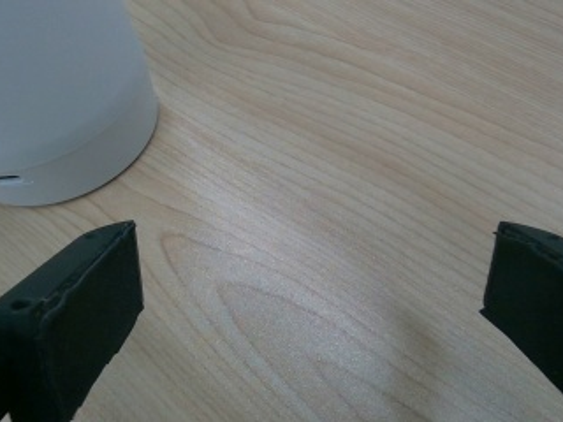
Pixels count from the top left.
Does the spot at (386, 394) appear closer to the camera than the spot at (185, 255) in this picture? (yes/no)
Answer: yes
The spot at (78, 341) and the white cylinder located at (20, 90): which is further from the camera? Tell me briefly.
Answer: The white cylinder located at (20, 90), by depth.
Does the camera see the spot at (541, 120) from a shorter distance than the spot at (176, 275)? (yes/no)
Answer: no
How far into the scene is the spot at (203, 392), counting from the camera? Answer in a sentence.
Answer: I'd estimate 4.4 in.
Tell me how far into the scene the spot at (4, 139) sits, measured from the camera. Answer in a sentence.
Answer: The depth is 4.3 in.
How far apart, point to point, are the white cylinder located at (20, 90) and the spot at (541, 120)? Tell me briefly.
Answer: Roughly 7.5 in in a straight line.
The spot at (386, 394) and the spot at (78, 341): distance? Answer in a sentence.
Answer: I'd say 3.4 in.
